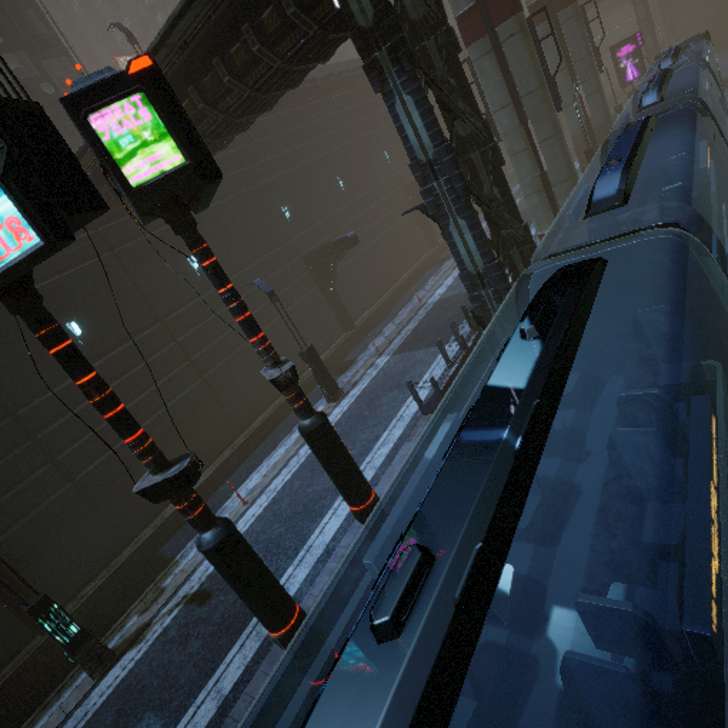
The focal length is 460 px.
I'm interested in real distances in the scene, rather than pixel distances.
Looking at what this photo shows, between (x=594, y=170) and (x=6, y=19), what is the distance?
32.9 meters

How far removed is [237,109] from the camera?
12.8 meters

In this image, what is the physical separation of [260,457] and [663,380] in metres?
14.6

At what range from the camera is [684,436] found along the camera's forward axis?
4333mm

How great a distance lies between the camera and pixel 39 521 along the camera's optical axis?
14560 mm

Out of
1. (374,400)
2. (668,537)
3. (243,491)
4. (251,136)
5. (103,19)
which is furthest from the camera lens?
(103,19)

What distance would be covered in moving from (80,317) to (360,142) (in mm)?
20997

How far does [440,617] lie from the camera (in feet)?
7.37

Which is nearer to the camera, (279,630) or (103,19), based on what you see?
(279,630)

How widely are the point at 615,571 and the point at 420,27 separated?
498 inches

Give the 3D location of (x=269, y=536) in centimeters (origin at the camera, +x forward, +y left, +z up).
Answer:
(1273, 264, -475)

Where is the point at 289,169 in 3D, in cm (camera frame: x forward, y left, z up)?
(2486, 415, 1077)

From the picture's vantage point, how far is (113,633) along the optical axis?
40.7ft

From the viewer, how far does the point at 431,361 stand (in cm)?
1718

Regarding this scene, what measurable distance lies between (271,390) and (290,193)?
10.9 metres

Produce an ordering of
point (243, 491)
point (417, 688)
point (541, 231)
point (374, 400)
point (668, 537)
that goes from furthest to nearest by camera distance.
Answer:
point (541, 231), point (374, 400), point (243, 491), point (668, 537), point (417, 688)

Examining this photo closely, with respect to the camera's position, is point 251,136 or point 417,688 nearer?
point 417,688

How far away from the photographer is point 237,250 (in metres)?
21.7

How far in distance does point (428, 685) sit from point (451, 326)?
14.6m

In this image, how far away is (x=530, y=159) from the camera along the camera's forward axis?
18.4 m

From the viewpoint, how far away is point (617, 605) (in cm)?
278

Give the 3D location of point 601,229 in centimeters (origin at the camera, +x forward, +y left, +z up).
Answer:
(889, -462, 263)

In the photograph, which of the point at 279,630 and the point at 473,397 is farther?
the point at 473,397
